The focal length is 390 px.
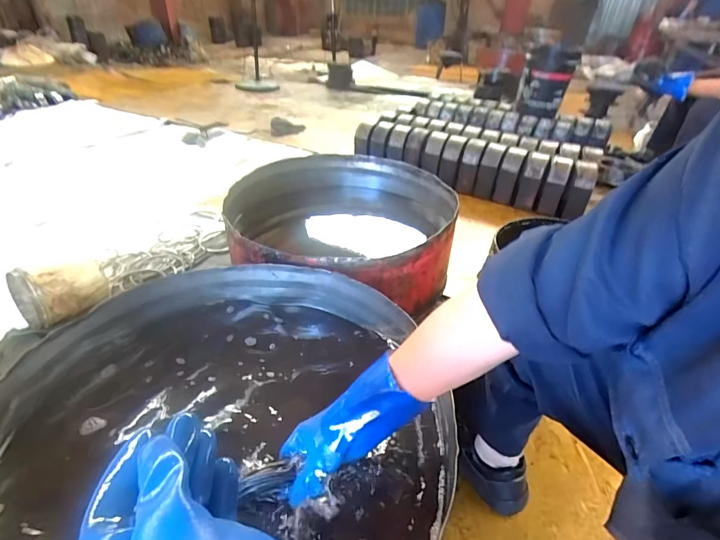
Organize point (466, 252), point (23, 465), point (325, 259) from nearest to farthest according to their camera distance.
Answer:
1. point (23, 465)
2. point (325, 259)
3. point (466, 252)

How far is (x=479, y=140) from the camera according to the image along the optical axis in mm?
1668

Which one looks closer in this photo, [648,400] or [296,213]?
[648,400]

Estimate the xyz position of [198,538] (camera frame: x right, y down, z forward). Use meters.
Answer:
(-0.084, 0.139, 0.201)

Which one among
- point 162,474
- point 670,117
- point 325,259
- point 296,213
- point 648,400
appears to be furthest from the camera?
point 670,117

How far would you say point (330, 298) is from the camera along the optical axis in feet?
2.374

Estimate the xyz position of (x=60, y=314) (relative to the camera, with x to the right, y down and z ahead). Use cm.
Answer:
(-79.4, 11.7, 102.6)

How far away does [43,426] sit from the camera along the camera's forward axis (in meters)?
0.522

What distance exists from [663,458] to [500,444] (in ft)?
1.511

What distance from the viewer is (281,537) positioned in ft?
1.397

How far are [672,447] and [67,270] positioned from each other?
1280 mm

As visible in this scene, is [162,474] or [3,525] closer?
[162,474]

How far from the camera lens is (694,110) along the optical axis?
5.116 ft

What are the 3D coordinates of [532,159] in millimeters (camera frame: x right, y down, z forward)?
(709, -454, 1587)

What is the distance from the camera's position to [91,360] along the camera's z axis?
1.969 feet

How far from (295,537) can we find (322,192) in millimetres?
942

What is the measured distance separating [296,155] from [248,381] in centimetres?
211.9

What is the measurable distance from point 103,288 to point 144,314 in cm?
55.2

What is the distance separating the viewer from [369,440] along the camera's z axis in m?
0.450

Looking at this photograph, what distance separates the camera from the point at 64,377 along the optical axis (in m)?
0.579

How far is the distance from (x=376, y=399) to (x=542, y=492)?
0.556 m

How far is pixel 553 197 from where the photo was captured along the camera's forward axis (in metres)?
1.604

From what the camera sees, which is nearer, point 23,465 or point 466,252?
point 23,465
